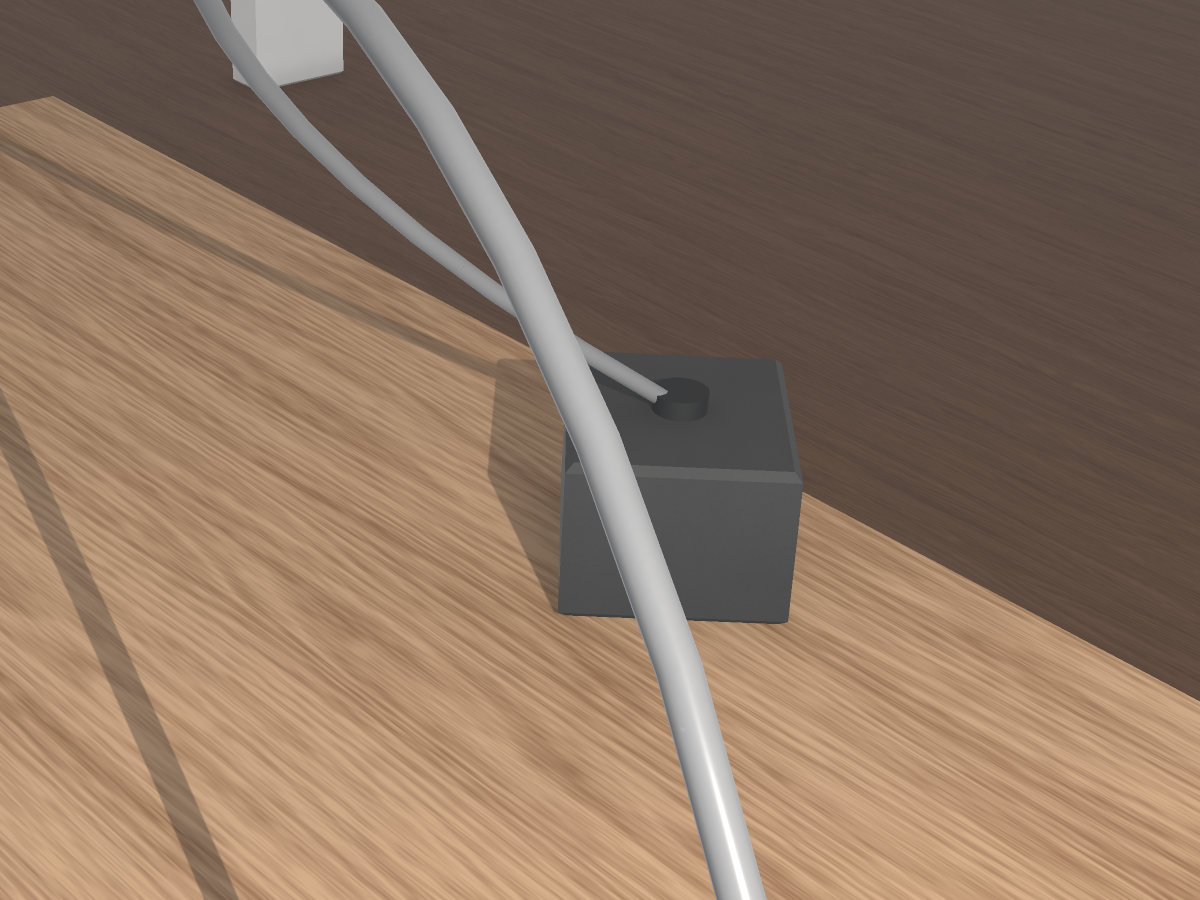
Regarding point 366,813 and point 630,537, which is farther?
point 366,813

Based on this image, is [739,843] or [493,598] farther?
[493,598]

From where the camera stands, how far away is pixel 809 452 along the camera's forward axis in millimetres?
2198

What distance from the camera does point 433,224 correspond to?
2.676 metres

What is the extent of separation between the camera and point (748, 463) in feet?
1.670

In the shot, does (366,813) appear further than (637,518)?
Yes

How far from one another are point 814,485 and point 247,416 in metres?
1.561

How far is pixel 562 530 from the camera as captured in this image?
0.512 metres

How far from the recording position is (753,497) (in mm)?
508

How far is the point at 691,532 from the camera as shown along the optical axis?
0.512 metres

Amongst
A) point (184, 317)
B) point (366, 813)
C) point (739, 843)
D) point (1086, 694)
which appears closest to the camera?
point (739, 843)

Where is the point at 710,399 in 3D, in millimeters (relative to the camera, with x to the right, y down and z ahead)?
(28, -13, 538)

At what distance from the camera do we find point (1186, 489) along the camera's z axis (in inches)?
85.42

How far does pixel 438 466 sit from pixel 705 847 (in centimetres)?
39.8

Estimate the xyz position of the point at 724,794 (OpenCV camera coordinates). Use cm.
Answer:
(1.1, 3.1, 19.5)

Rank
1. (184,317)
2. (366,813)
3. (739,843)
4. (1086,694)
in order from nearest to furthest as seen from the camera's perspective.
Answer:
(739,843), (366,813), (1086,694), (184,317)

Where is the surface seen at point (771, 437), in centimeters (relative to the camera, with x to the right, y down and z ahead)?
(4.1, -0.3, 52.1)

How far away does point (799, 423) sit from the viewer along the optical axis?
2253 millimetres

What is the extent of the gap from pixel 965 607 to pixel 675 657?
1.154 feet

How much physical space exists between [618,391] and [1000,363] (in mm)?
1922

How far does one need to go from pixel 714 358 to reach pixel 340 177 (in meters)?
0.135

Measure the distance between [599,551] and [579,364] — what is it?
0.308 meters

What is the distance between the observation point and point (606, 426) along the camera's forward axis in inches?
8.06
